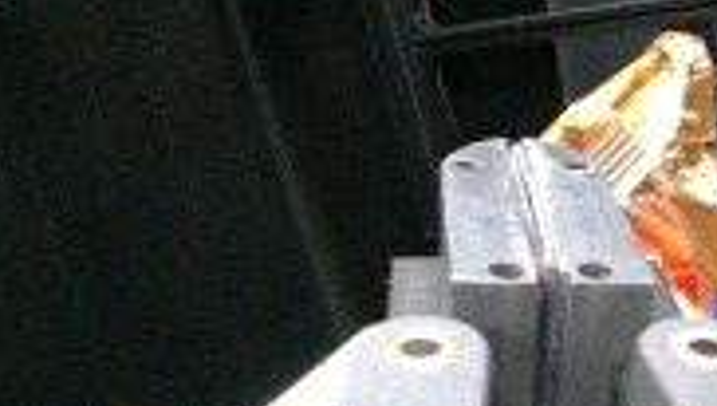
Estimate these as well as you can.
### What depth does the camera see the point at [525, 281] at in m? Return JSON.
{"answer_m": 0.08}

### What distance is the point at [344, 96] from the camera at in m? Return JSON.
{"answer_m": 1.57}

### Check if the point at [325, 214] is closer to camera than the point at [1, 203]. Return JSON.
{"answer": false}

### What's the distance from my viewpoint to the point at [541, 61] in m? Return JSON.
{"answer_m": 1.46}

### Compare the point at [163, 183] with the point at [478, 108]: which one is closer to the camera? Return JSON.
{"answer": "point at [163, 183]"}

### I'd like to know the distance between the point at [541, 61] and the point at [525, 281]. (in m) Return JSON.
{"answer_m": 1.44}

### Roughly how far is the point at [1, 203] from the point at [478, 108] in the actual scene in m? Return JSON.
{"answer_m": 0.84}

